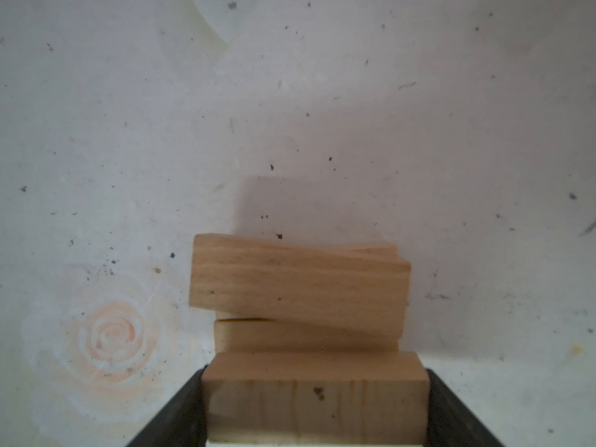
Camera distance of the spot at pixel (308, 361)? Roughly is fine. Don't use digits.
Nine centimetres.

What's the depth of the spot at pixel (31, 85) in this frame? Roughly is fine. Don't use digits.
Thirteen centimetres.

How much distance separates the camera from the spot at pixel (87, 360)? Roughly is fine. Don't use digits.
Thirteen centimetres.

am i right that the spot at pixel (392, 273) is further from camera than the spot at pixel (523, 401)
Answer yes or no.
No.

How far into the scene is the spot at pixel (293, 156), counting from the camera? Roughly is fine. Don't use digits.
Twelve centimetres.

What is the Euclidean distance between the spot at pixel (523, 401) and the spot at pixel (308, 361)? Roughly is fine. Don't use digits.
Ten centimetres.

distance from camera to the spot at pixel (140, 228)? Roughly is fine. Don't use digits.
Thirteen centimetres.

